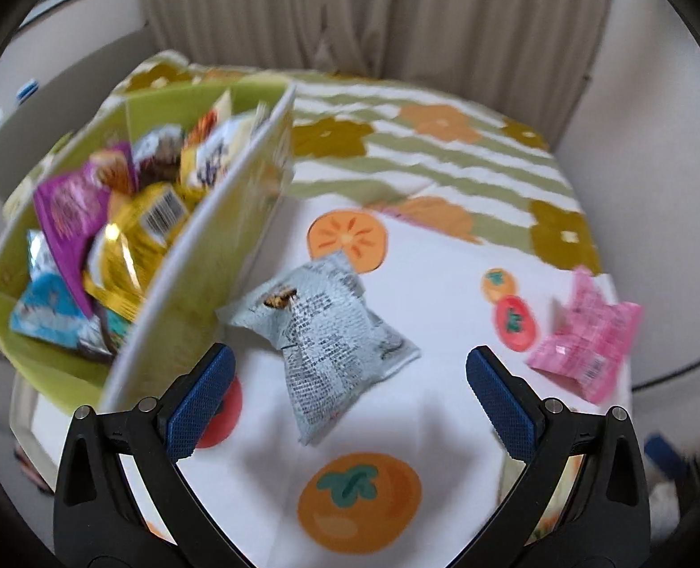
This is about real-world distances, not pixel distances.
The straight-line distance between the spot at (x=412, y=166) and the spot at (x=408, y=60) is 27.5 inches.
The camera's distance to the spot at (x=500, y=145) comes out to 28.7 inches.
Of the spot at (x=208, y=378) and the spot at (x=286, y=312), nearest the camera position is the spot at (x=208, y=378).
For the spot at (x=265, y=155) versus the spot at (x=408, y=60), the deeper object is the spot at (x=408, y=60).
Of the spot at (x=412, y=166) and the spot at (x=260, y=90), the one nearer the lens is the spot at (x=260, y=90).
